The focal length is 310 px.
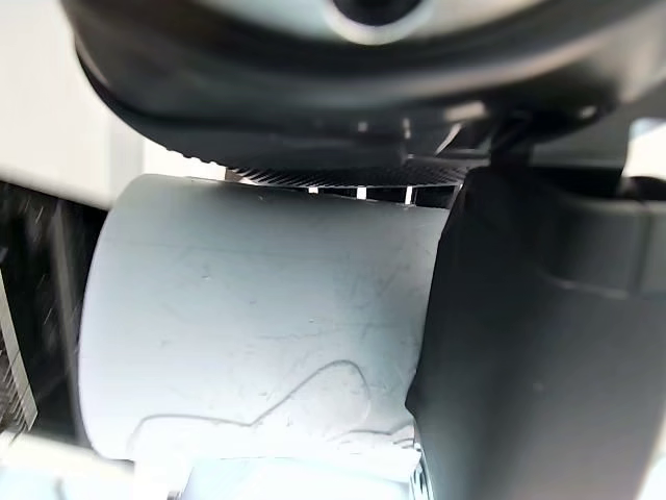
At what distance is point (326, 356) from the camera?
0.210 feet

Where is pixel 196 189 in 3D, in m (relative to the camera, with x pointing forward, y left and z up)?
(0.071, 0.034, 0.018)

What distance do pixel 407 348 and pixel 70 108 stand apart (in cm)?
37.5

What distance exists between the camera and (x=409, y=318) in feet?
0.219

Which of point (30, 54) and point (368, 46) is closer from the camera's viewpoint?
point (368, 46)

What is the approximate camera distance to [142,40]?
0.040 m

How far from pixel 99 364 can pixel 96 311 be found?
0.011 meters

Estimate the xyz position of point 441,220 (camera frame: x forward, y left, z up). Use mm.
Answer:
(73, -22, 11)

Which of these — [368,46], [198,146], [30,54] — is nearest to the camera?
[368,46]

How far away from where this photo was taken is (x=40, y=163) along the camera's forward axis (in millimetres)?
304

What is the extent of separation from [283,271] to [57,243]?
42.5cm

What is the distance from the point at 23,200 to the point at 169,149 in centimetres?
41.0

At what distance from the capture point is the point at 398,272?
2.65 inches

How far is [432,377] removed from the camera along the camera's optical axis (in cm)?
6.0

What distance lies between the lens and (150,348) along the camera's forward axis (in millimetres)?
62

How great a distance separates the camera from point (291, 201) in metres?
0.072

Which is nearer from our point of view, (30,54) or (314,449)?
(314,449)

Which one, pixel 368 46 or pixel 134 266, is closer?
pixel 368 46

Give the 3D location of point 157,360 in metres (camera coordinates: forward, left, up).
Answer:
(0.063, 0.038, -0.019)

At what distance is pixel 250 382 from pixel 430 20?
6.7cm

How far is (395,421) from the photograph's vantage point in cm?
6.8

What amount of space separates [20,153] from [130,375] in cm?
39.2

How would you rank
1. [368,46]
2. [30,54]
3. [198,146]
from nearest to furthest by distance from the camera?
[368,46] < [198,146] < [30,54]
